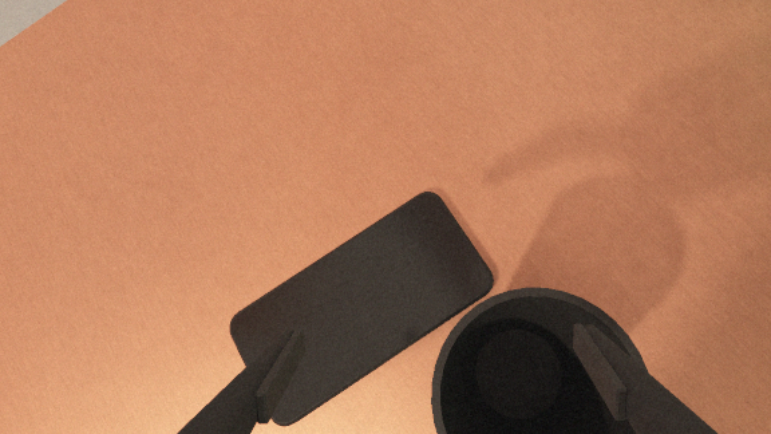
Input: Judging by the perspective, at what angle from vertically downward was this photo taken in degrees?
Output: 17 degrees
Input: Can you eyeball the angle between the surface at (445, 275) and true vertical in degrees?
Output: 90 degrees
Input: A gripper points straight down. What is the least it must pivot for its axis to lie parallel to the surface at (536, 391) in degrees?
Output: 90 degrees
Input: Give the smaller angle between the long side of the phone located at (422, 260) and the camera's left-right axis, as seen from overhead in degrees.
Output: 32 degrees
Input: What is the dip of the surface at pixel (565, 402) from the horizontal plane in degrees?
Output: 84 degrees
